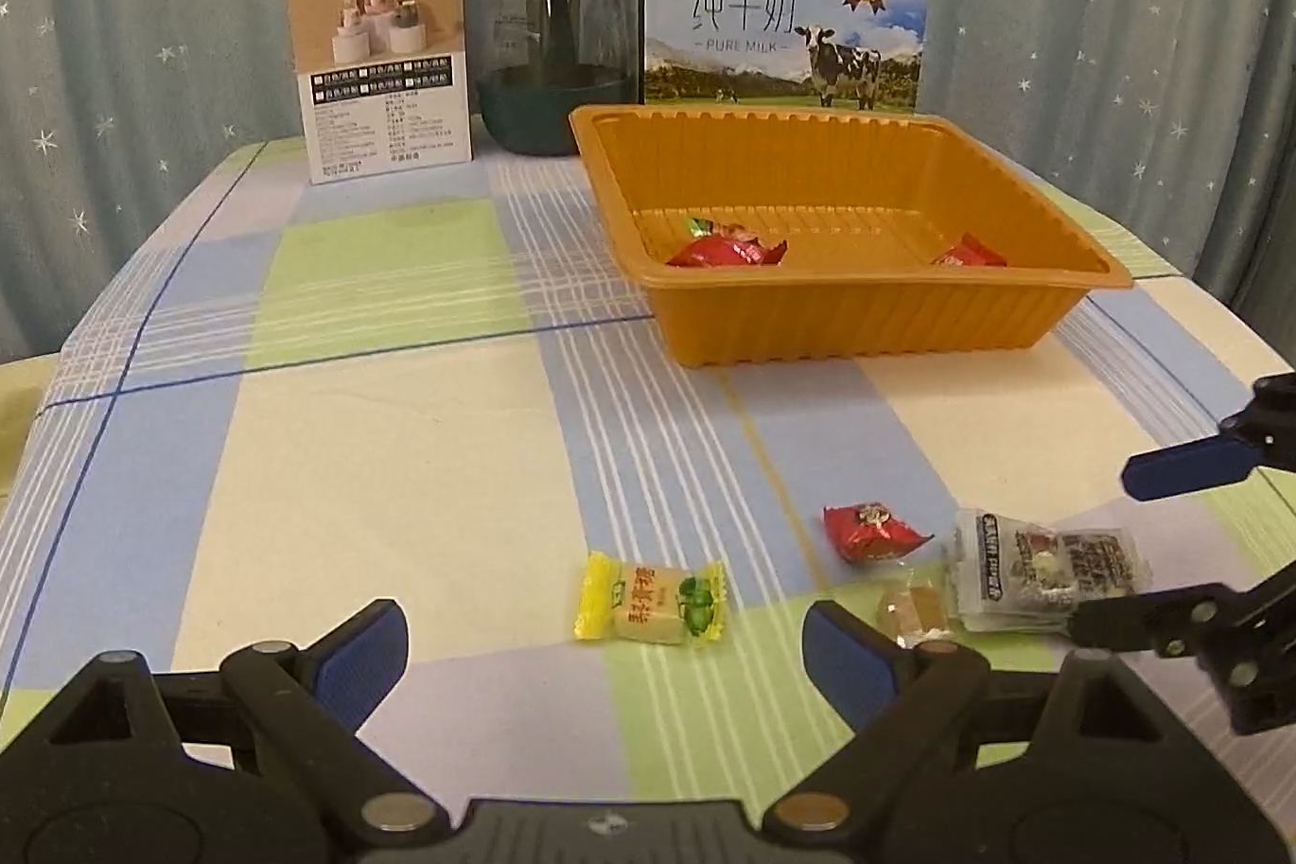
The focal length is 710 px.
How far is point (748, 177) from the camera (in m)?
0.428
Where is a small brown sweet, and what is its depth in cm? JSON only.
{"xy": [913, 615], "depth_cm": 20.5}
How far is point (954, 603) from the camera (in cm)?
21.7
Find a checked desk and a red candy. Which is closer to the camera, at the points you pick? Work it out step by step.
Checked desk: at (396, 444), depth ≈ 28.1 cm
Red candy: at (870, 530), depth ≈ 22.2 cm
Depths: 22.2 < 28.1
Answer: red candy
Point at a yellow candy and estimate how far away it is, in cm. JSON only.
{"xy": [653, 601], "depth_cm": 21.1}
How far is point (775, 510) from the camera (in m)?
0.255
